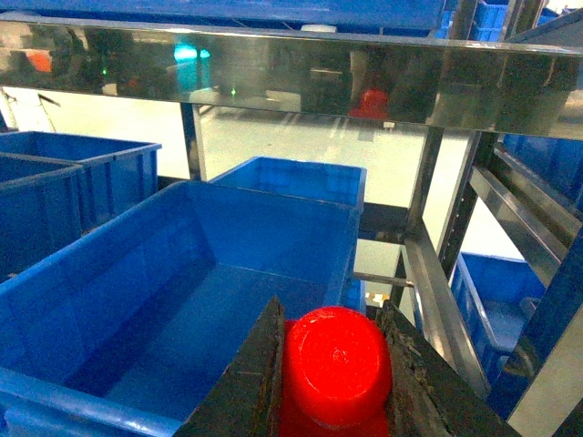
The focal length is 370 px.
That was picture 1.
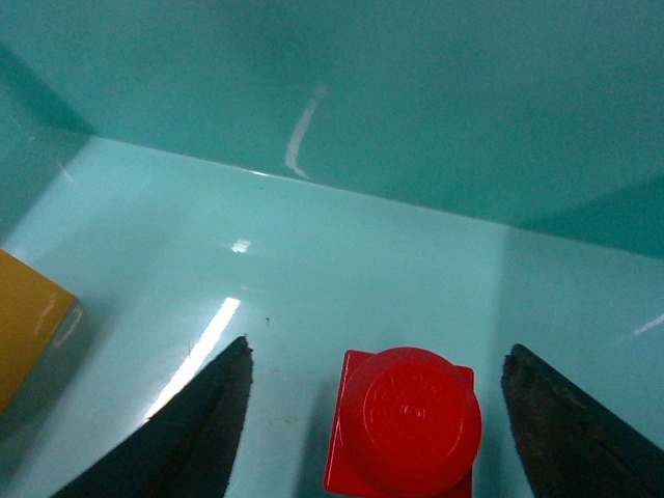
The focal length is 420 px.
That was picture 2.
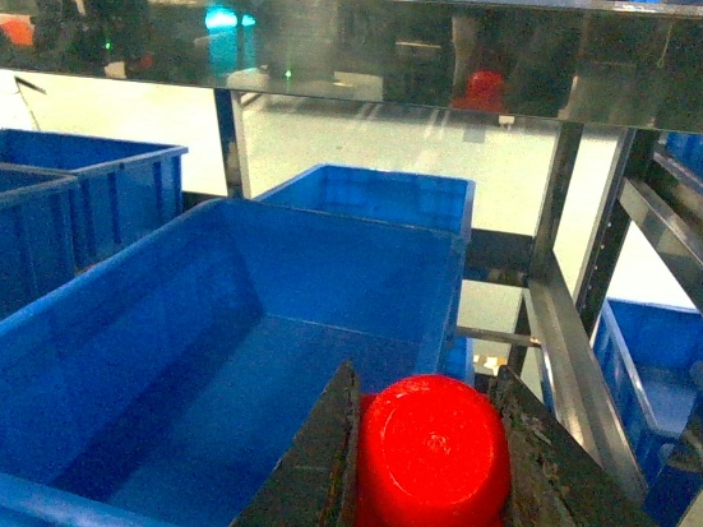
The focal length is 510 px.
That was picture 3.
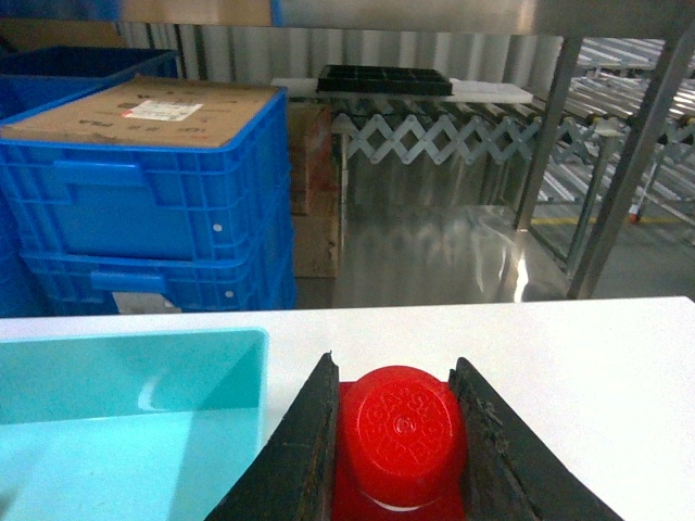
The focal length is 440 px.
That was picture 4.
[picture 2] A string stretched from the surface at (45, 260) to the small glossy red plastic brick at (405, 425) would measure 160 mm.
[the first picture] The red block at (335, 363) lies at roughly 80 mm from the camera.
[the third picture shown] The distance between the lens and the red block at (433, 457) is 80 mm.
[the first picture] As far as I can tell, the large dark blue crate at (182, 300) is 614 mm from the camera.
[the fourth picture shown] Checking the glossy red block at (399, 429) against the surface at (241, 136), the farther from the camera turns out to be the surface at (241, 136).
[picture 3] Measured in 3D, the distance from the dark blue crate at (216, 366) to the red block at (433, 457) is 576 mm.
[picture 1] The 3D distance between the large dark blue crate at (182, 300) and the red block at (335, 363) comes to 576 mm.
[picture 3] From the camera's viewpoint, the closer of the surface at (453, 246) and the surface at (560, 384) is the surface at (453, 246).
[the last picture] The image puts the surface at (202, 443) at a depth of 410 mm.
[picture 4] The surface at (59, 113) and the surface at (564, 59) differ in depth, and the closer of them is the surface at (59, 113).
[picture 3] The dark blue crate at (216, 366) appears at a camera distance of 621 mm.
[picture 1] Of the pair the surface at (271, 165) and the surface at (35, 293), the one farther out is the surface at (271, 165).
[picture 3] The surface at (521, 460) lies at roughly 74 mm from the camera.
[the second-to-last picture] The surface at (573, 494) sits 66 mm from the camera.
